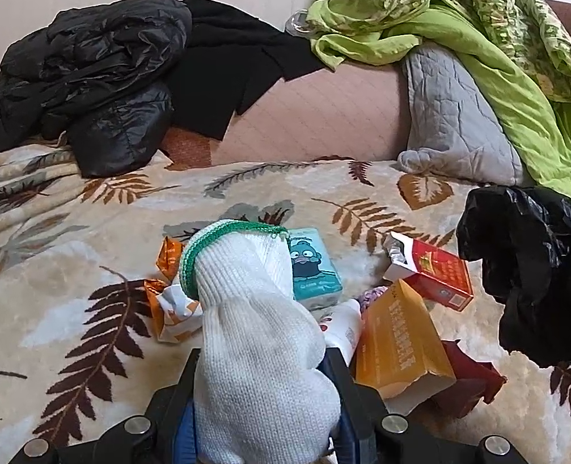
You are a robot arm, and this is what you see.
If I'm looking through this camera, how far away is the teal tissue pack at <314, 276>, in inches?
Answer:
Estimated at 10.5 inches.
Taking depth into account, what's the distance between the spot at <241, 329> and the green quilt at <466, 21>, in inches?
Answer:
34.5 inches
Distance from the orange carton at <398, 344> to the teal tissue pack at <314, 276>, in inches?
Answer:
Around 3.9 inches, point to point.
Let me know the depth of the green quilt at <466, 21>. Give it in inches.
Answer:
I'd say 24.8 inches.
